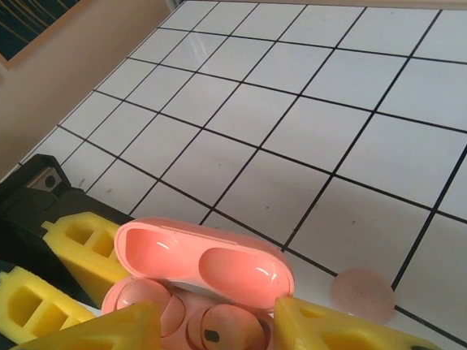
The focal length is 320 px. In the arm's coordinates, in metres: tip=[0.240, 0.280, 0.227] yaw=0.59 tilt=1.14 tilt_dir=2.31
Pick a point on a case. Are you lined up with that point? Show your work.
Case: pixel (204, 260)
Going straight down, the gripper lands at: (215, 316)
Offset right in the image ≈ -0.001 m
Offset up in the image ≈ 0.016 m
Image right, in the arm's axes = (cos(yaw), sin(yaw)) = (cos(0.59), sin(0.59)) = (0.831, 0.556)
Image up, in the arm's axes = (-sin(yaw), cos(yaw)) = (-0.556, 0.831)
Move = offset right × image right + offset up × image up = -0.001 × (0.831, 0.556) + 0.016 × (-0.556, 0.831) = (-0.010, 0.013) m
Goal = tip + move = (0.240, 0.280) + (-0.010, 0.013) = (0.230, 0.293) m
Distance to move = √((-0.010)² + 0.013²) = 0.016 m
Lined up (within 0.02 m)? 0.016 < 0.02, so yes
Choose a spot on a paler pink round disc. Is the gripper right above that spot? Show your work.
Paler pink round disc: pixel (363, 295)
Going straight down, the gripper lands at: (215, 316)
Offset right in the image ≈ 0.065 m
Offset up in the image ≈ 0.071 m
Image right, in the arm's axes = (cos(yaw), sin(yaw)) = (cos(0.59), sin(0.59)) = (0.831, 0.556)
Image up, in the arm's axes = (-sin(yaw), cos(yaw)) = (-0.556, 0.831)
Move = offset right × image right + offset up × image up = 0.065 × (0.831, 0.556) + 0.071 × (-0.556, 0.831) = (0.015, 0.095) m
Goal = tip + move = (0.240, 0.280) + (0.015, 0.095) = (0.255, 0.375) m
Distance to move = √(0.015² + 0.095²) = 0.096 m
Lined up (within 0.02 m)? 0.096 ≥ 0.02, so no
